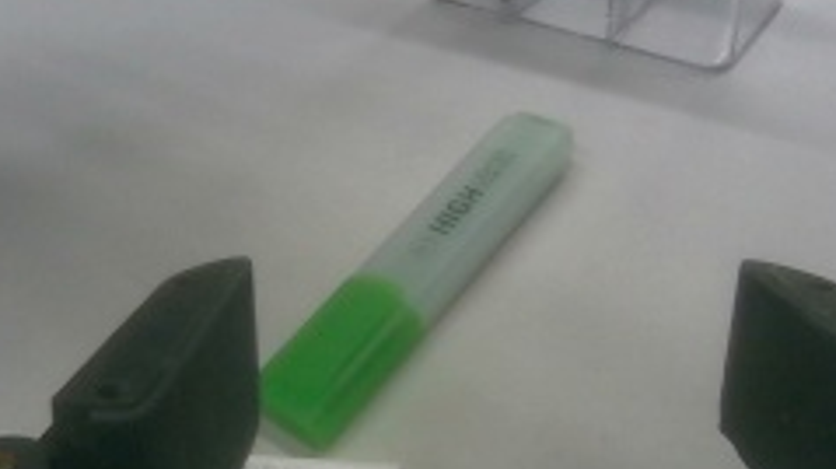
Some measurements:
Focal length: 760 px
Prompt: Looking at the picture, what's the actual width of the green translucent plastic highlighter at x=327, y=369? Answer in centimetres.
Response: 2.3

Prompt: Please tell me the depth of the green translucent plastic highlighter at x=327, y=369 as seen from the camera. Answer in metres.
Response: 0.177

